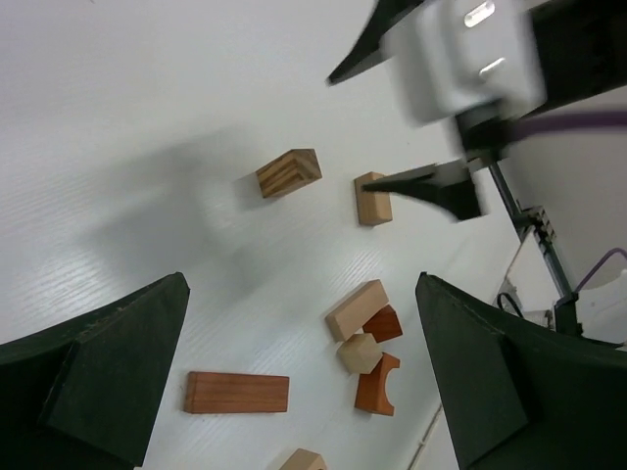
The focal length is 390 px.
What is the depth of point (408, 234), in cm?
53.8
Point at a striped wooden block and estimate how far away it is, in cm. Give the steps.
Position in the image: (295, 168)
Edges: (280, 156), (296, 189)
Size in pixels = sqrt((296 - 280)^2 + (189 - 156)^2) = 37 px
True size: about 3.3 cm
Distance from the camera = focal length * true size / size in pixels = 390 * 3.3 / 37 = 34.8 cm
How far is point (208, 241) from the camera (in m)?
0.332
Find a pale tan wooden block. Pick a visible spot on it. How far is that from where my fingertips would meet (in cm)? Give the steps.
Where the fingertips would meet: at (299, 283), depth: about 14.9 cm
Pale tan wooden block: at (360, 352), depth: about 38.8 cm
Ahead = object depth - fingertip depth = 38.8 - 14.9 = 23.9 cm
Right of the fingertips: about 5.0 cm
Down from the fingertips: about 10.0 cm
Straight-line distance = sqrt(ahead^2 + right^2 + down^2) = sqrt(23.9^2 + 5.0^2 + 10.0^2) = 26.4 cm
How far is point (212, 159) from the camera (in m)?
0.353
